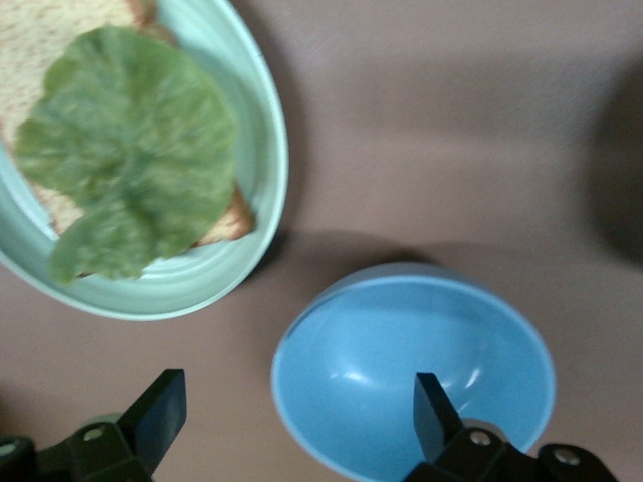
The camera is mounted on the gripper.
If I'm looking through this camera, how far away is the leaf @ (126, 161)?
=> Roughly 0.192 metres
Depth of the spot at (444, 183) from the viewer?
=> Roughly 0.205 metres
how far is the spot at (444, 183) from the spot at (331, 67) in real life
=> Roughly 0.082 metres
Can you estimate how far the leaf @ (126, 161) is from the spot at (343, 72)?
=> Roughly 0.116 metres
